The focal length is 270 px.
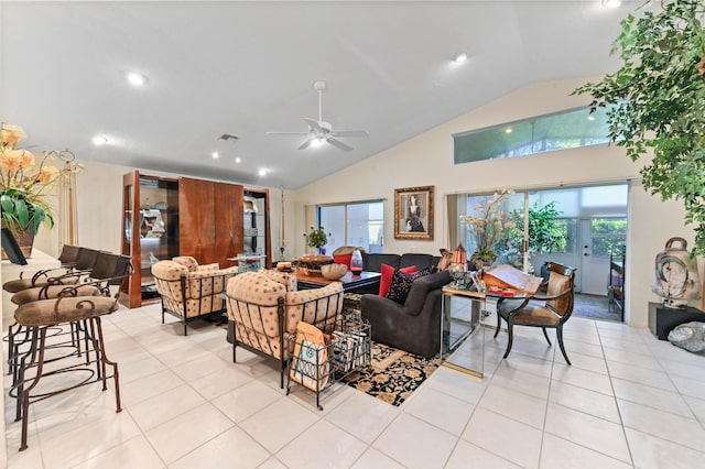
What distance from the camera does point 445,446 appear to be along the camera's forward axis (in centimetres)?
173

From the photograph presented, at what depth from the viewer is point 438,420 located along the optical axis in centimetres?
196

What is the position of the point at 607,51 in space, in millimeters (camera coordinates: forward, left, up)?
(3469, -3287, 2364)

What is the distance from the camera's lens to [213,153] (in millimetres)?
5129

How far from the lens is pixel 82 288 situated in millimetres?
2062

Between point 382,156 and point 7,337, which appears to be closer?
point 7,337

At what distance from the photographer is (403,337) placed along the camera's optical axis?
298 centimetres

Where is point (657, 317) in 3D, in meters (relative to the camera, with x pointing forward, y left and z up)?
(3.43, -3.88, -1.06)

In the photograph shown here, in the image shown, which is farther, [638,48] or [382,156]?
[382,156]

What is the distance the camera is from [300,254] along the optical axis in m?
8.24

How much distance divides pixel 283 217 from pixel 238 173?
1.92 metres

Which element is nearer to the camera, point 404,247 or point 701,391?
point 701,391

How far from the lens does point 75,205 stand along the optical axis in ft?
14.7

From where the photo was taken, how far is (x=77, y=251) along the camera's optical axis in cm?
309

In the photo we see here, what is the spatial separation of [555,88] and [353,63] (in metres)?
3.45

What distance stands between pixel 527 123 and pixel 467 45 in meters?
2.25

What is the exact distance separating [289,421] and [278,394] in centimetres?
35

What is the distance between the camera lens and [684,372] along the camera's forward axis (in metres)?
2.62

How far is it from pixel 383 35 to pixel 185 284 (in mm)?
3748

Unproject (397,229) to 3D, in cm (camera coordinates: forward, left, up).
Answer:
(614, -102, 11)

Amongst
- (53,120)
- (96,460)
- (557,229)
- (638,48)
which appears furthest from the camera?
(557,229)

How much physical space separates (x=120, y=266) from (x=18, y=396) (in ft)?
3.44

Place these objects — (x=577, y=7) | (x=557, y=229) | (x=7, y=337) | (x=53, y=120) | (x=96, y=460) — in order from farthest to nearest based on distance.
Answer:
(x=557, y=229) > (x=53, y=120) > (x=577, y=7) > (x=7, y=337) > (x=96, y=460)
